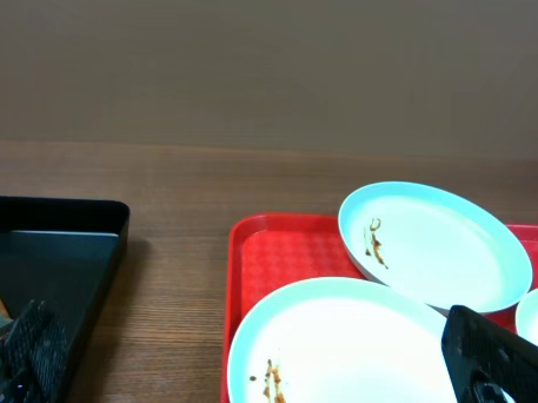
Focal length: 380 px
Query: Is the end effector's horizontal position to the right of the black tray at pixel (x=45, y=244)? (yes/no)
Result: Yes.
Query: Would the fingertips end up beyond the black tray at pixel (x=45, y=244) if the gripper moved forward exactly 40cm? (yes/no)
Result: Yes.
